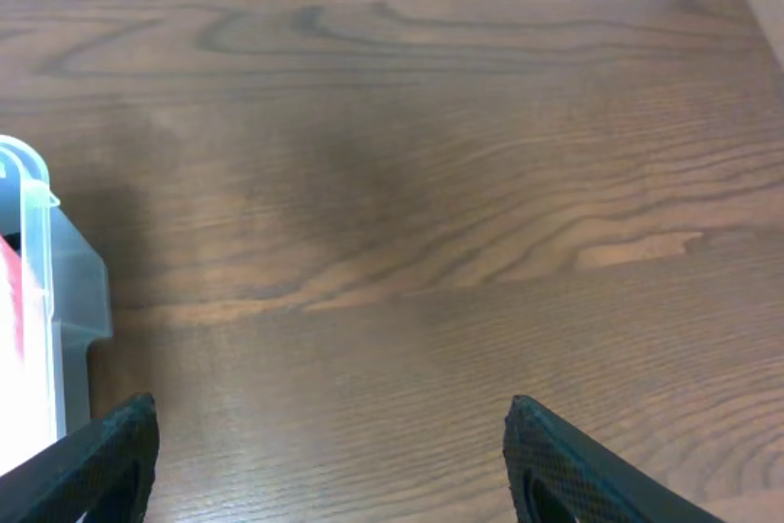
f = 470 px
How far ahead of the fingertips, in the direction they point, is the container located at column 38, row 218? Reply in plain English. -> Measured along the approach axis, the fingertips are short of the container located at column 38, row 218 by 0.145 m.
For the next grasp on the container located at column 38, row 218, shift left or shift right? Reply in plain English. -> To center on the container located at column 38, row 218, the arm must translate left.
